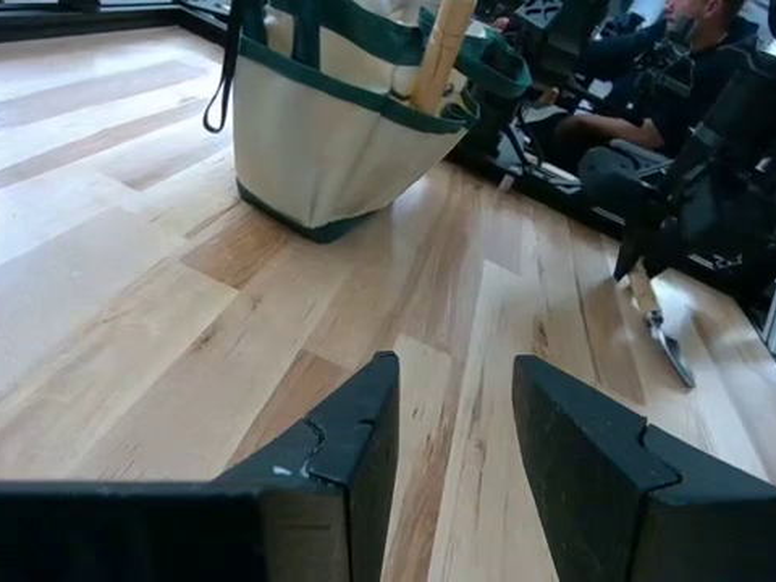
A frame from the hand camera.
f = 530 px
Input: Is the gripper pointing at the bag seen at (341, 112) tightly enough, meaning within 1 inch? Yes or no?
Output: No
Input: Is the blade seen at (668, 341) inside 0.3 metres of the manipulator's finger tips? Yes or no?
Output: No
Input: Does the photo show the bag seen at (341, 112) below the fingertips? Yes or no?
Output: No
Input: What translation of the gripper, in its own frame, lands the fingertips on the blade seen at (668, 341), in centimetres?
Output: 21 centimetres right, 13 centimetres down, 31 centimetres forward
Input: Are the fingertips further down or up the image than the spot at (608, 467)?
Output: Up
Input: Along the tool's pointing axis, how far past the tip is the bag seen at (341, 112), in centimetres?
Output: 22 centimetres
